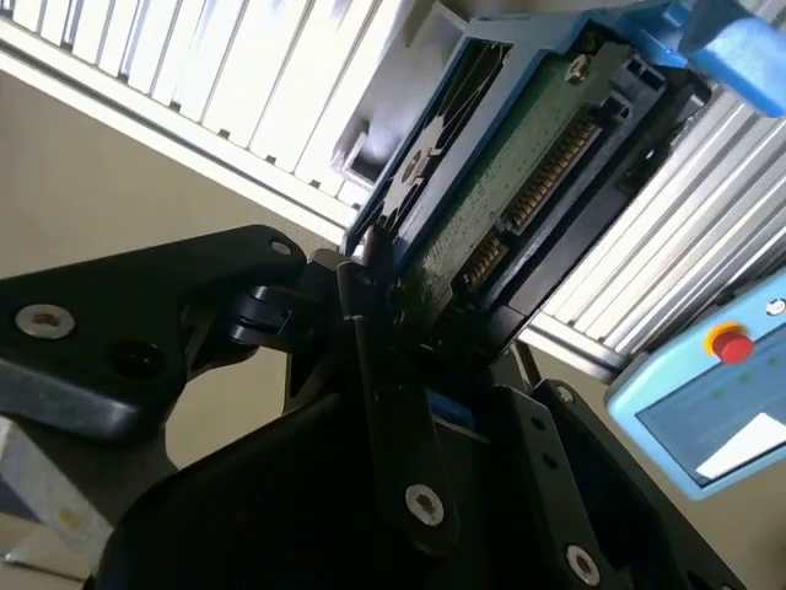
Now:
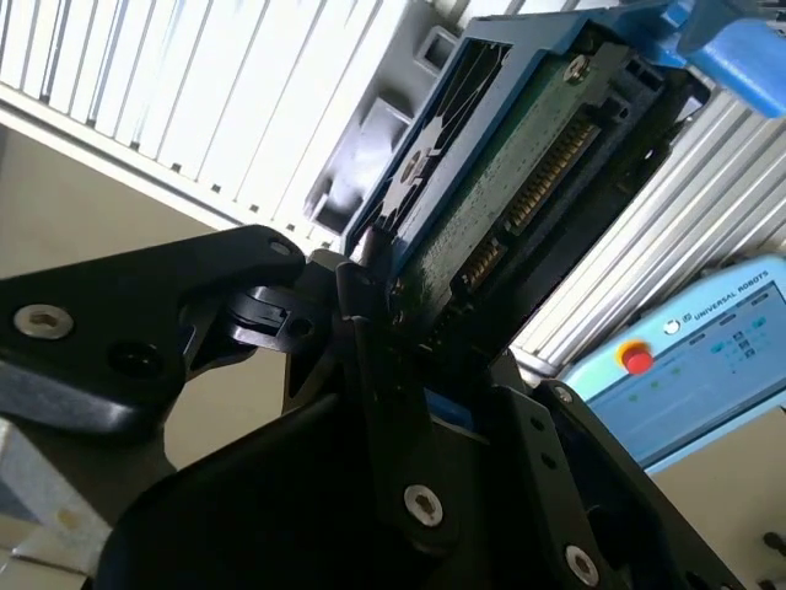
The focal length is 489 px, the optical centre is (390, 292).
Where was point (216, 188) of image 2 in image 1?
[225, 134]
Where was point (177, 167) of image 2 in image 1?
[176, 106]
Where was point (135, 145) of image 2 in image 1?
[124, 76]
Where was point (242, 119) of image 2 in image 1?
[257, 43]
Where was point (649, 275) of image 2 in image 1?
[745, 245]
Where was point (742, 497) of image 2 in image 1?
[770, 500]
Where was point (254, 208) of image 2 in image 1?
[271, 159]
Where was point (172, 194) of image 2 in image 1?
[170, 142]
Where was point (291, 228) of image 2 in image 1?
[316, 184]
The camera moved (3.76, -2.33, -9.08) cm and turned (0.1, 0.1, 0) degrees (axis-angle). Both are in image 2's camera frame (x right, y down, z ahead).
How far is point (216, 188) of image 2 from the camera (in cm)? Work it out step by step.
Same point in image 1: (225, 134)
Lens distortion: small
Without the rotation = (225, 134) rotated by (-0.1, -0.1, 0) degrees = (224, 135)
Disparity in y = 135 - 188 = -53 px
Pixels from centre = 135 - 292 = -157 px
Depth = (focal length * move down - pixels from centre * move ahead) / disparity = (489 * (-2.33) - (-157) * (-9.08)) / (-53) = (-1139.37 - 1425.56) / (-53) = -2564.93 / (-53) = 48.4 cm
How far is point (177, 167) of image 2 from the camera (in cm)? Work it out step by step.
Same point in image 1: (176, 106)
Lens distortion: small
Without the rotation = (176, 106) rotated by (-0.1, -0.1, 0) degrees = (175, 107)
Disparity in y = 107 - 167 = -60 px
Pixels from centre = 107 - 292 = -185 px
Depth = (focal length * move down - pixels from centre * move ahead) / disparity = (489 * (-2.33) - (-185) * (-9.08)) / (-60) = (-1139.37 - 1679.8) / (-60) = -2819.17 / (-60) = 47.0 cm
